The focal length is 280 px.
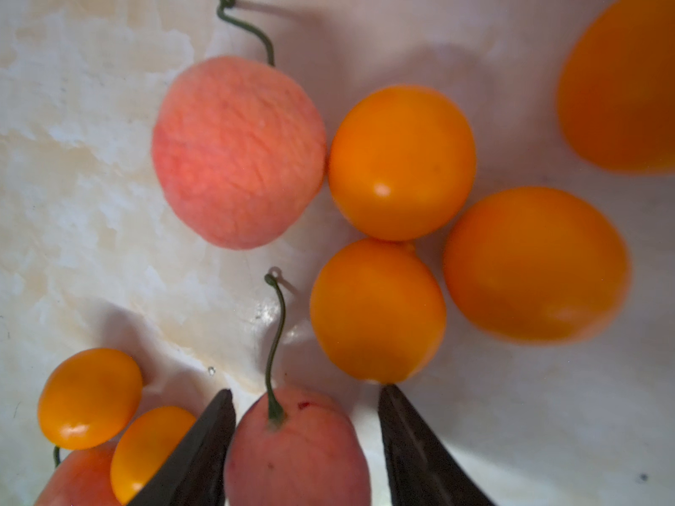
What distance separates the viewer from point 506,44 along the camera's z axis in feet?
0.239

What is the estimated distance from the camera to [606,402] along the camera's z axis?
0.090m

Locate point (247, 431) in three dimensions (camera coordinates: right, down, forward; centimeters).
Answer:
(-2.6, 4.6, 7.9)

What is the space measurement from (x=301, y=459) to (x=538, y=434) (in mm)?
73

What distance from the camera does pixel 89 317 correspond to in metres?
0.116

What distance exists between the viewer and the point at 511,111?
76mm

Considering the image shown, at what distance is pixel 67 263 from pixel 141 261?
4.0 cm

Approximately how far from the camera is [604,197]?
7.8 cm

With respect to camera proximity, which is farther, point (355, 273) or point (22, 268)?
point (22, 268)

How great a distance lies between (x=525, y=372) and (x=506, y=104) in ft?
0.233

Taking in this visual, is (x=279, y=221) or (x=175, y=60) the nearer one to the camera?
(x=279, y=221)

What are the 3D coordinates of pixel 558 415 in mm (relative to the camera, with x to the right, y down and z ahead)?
(64, 44, 93)

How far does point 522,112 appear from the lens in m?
0.076

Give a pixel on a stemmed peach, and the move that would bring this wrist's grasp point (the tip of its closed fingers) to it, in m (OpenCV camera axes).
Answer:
(294, 451), offset (0.000, 0.000, -0.024)

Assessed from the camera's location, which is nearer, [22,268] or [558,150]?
[558,150]

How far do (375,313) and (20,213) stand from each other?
0.157m

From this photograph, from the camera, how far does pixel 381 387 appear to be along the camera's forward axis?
0.329 feet

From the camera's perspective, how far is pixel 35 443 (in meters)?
0.144
